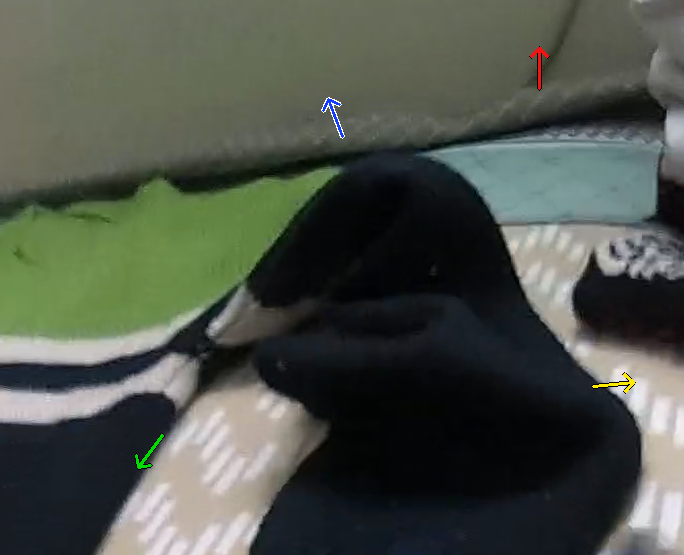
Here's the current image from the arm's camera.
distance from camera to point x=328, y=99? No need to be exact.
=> about 37 centimeters
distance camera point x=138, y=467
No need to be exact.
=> about 23 centimeters
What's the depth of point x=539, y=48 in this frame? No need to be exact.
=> about 32 centimeters
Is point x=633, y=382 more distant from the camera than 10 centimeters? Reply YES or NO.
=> YES
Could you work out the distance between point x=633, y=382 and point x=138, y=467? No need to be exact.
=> about 15 centimeters
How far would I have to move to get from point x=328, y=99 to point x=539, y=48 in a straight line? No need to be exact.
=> about 11 centimeters
